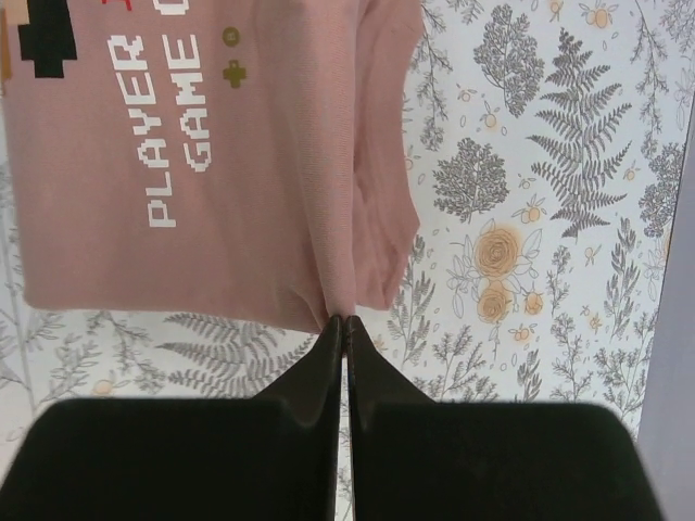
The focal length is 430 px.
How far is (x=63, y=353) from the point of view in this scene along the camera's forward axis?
0.254m

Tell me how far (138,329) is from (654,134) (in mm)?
423

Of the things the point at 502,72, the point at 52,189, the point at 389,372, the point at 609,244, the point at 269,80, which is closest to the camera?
the point at 389,372

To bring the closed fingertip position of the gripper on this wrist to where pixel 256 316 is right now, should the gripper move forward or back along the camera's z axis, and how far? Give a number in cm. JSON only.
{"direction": "forward", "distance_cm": 4.0}

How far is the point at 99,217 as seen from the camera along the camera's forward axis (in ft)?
0.624

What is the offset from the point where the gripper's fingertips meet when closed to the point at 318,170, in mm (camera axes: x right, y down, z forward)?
(-9, -52, 2)

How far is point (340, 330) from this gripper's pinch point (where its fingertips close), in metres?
0.026

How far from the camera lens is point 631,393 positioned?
1.301 feet

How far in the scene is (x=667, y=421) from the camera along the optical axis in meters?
0.401

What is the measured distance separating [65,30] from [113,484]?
19.7 centimetres

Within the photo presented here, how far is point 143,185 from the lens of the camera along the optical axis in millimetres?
186

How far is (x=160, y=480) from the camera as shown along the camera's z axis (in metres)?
0.030

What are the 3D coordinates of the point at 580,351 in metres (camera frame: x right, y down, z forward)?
(0.203, 0.075, 0.369)

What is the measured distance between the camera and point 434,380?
13.05 inches

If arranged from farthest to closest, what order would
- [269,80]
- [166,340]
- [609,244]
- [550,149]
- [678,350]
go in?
[678,350] > [609,244] > [550,149] > [166,340] > [269,80]

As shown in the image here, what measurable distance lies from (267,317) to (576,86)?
0.296 metres

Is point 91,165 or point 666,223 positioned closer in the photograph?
point 91,165

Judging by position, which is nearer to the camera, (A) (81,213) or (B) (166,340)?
(A) (81,213)

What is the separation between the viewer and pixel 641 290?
37.8cm

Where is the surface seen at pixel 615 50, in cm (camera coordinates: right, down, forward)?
(20.7, -16.7, 32.7)

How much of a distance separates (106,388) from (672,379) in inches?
18.73

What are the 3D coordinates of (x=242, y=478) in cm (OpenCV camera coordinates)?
(-0.7, 1.5, 3.0)

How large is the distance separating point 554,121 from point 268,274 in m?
0.263

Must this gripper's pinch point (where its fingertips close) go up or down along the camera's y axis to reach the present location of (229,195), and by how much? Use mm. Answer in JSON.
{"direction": "up", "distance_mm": 49}

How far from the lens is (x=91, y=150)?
0.181m

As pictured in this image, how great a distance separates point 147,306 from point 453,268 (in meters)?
0.211
